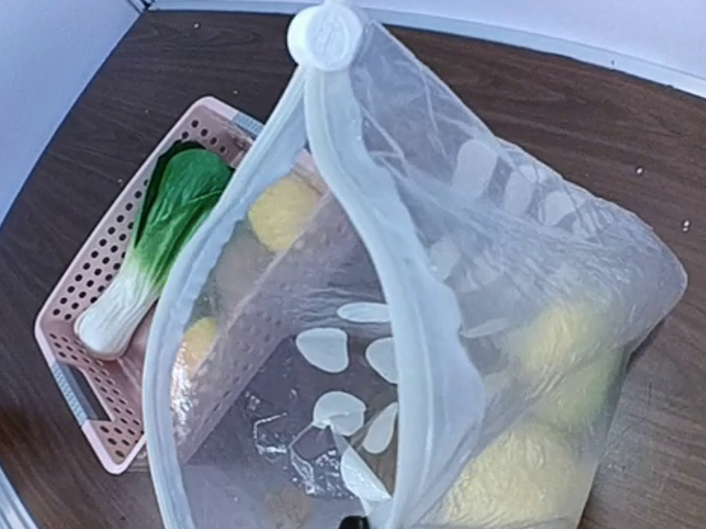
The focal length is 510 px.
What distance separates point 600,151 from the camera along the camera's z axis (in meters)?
0.381

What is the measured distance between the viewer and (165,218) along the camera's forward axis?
1.421 feet

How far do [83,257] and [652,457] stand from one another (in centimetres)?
51.5

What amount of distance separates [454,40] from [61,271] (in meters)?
0.552

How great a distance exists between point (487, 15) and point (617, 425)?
40.1cm

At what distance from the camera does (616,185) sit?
36.6cm

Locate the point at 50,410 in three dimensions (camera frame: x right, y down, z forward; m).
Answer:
(-0.359, 0.171, 0.519)

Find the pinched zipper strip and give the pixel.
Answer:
(424, 340)

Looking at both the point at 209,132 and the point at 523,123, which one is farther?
the point at 209,132

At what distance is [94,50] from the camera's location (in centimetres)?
81.6

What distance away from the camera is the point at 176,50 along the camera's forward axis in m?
0.684

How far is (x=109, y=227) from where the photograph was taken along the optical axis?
0.464 m

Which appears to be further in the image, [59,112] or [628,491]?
[59,112]

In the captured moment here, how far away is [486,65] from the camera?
0.457 meters

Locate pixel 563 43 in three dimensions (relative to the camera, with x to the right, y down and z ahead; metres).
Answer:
(0.201, -0.214, 0.434)

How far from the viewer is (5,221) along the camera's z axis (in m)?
0.725

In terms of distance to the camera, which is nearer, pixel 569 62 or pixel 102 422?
pixel 102 422

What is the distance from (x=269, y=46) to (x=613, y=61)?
0.399m
